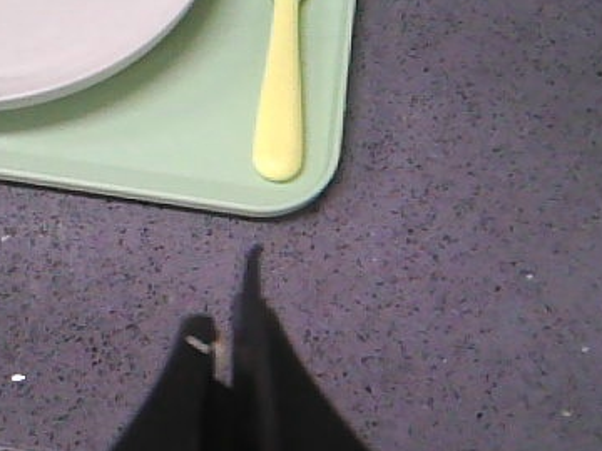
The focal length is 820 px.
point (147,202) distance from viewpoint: 354 mm
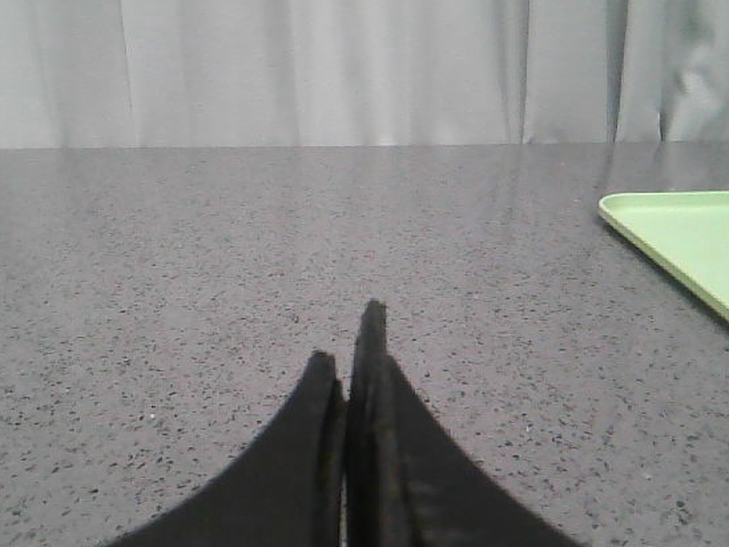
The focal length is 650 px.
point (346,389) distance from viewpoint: 290 mm
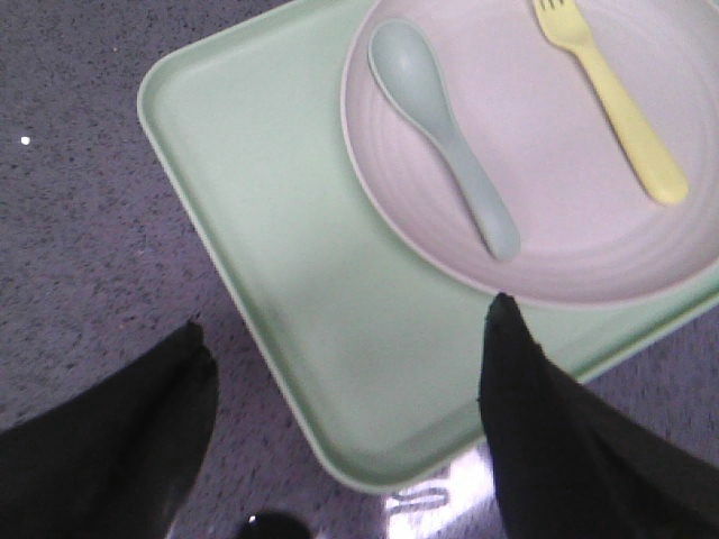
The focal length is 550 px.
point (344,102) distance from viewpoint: 285 mm
